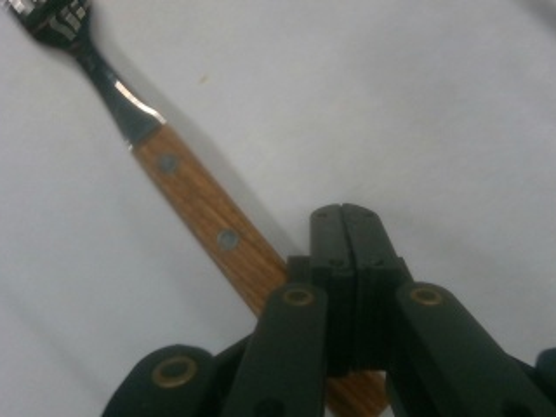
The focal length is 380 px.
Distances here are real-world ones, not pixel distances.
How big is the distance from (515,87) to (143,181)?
120mm

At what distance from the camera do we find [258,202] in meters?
0.118

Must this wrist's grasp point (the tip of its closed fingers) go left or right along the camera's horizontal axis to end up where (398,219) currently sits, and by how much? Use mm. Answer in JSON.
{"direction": "right", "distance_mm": 19}

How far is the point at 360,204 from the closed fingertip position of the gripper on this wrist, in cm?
1.2

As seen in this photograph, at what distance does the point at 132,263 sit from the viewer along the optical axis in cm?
12.1

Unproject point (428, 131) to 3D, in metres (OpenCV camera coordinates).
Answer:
(0.047, -0.024, 0.114)

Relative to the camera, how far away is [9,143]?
12.9cm

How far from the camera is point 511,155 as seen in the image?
11.0 cm

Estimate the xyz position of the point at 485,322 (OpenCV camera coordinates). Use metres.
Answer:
(0.061, 0.034, 0.107)

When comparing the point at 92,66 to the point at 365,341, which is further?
the point at 92,66

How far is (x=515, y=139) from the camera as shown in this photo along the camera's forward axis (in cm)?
11.0

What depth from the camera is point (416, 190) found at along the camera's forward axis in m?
0.113

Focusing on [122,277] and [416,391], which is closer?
[416,391]

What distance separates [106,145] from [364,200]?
0.084 m

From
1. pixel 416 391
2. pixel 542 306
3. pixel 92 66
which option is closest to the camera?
pixel 416 391

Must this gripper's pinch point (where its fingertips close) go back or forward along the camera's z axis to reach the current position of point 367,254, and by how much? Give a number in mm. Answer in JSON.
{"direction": "back", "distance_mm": 34}

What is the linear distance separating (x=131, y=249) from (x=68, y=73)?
0.203ft

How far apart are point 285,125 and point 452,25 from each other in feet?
0.204

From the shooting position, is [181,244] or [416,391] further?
[181,244]

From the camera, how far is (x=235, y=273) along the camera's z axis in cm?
9.3

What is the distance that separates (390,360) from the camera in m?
0.073

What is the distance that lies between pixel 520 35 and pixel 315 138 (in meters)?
0.073

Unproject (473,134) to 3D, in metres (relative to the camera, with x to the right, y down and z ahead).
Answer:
(0.060, -0.023, 0.112)

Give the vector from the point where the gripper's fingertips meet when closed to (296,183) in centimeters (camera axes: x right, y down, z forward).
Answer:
(-1.2, -1.4, 0.6)

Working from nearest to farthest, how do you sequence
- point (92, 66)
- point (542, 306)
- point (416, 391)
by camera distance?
point (416, 391)
point (542, 306)
point (92, 66)

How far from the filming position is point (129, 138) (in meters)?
0.124

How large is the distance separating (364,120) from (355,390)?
0.076m
